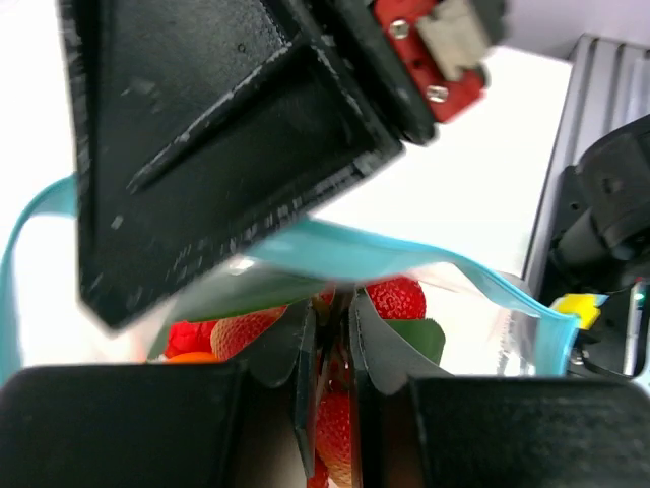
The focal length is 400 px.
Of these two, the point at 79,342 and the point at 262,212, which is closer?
the point at 262,212

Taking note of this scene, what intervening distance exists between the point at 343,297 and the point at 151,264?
0.201 feet

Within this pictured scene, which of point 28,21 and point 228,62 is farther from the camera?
point 28,21

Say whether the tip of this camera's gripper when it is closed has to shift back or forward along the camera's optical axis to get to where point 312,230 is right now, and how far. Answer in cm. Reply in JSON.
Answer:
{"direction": "back", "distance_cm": 6.1}

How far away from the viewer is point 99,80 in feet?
0.241

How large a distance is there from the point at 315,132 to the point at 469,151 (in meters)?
0.362

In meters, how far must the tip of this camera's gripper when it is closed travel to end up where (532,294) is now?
0.247

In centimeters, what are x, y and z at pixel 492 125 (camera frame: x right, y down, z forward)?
(17.0, -12.5, 41.3)

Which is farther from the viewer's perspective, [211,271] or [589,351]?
[589,351]

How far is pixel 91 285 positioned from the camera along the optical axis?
0.088 m

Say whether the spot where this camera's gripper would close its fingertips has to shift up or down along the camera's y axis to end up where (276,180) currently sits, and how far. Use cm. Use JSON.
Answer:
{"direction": "up", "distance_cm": 3.1}

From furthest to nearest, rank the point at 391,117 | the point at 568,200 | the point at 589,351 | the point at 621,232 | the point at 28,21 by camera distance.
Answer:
1. the point at 28,21
2. the point at 568,200
3. the point at 589,351
4. the point at 621,232
5. the point at 391,117

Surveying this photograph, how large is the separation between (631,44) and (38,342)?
68.4 cm

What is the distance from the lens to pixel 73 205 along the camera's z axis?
88 mm

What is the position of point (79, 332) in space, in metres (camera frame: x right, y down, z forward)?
(-0.206, 0.072, 0.323)

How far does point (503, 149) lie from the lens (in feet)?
1.306

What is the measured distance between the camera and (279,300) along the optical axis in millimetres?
127

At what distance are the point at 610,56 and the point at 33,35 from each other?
704 mm

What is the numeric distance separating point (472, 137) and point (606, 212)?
187 millimetres

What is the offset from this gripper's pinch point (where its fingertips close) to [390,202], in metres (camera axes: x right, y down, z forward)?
(0.056, -0.058, 0.223)

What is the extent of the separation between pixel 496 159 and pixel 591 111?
0.426ft

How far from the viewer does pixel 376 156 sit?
0.064m

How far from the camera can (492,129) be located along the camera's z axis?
1.349 feet

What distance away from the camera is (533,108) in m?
0.423

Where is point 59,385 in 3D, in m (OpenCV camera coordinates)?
(-0.023, 0.012, 0.033)

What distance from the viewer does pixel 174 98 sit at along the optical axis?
0.074 metres

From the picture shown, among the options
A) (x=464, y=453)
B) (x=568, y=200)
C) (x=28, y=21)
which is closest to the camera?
(x=464, y=453)
